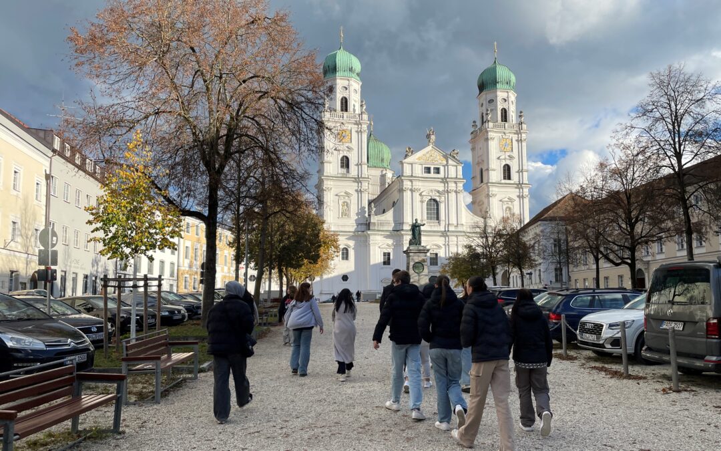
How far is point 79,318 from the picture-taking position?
48.3 ft

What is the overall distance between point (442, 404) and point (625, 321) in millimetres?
7352

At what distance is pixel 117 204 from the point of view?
1502 cm

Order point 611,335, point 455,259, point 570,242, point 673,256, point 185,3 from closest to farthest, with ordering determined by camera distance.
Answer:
1. point 611,335
2. point 185,3
3. point 570,242
4. point 673,256
5. point 455,259

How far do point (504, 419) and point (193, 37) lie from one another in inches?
546

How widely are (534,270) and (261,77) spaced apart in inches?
2414

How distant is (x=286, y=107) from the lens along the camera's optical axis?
18125 millimetres

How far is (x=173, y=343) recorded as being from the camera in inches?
416

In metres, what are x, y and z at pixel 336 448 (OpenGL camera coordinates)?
(-0.25, -2.29, -6.16)

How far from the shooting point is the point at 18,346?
28.6 ft

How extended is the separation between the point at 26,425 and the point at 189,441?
1718 mm

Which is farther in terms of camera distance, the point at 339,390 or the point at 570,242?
the point at 570,242

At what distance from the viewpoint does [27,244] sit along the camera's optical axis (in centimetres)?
3281

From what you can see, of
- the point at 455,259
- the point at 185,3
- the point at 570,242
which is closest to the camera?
the point at 185,3

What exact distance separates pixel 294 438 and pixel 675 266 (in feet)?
24.3

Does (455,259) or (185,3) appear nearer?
(185,3)

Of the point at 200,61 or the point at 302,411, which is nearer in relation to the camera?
the point at 302,411

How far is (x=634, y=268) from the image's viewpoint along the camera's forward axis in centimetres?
2998

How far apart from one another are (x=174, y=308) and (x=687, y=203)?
21644 millimetres

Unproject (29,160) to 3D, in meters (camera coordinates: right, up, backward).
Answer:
(-18.07, 3.57, -32.84)

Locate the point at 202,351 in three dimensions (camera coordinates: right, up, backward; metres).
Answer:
(-3.64, -2.91, -13.85)

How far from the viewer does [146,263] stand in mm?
52594

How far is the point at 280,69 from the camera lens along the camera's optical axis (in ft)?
57.7
